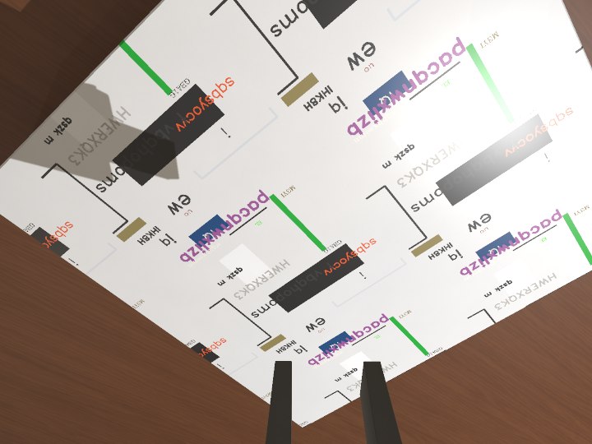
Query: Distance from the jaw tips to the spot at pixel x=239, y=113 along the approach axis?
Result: About 0.097 meters, forward only.
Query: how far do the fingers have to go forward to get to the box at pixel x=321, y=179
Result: 0.100 meters ahead.
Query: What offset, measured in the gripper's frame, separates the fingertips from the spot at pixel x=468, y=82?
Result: 0.065 meters to the right, 0.066 meters up and 0.103 meters forward to get there.
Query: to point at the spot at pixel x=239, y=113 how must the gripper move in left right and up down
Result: Just 0.035 meters to the left and 0.054 meters up.
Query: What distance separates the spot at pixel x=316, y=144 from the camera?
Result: About 0.207 meters from the camera.
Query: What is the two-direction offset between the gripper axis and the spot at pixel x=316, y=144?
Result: Move 0.000 meters to the left and 0.039 meters up to align with the spot at pixel x=316, y=144.
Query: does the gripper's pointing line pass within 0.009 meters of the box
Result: nope
